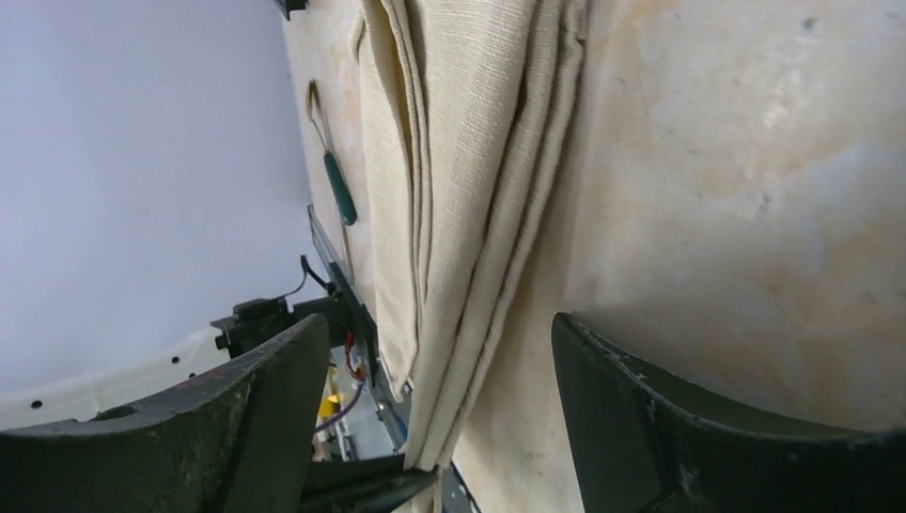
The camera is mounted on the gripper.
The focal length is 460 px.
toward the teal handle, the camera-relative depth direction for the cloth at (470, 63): farther
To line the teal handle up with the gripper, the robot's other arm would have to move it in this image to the right.
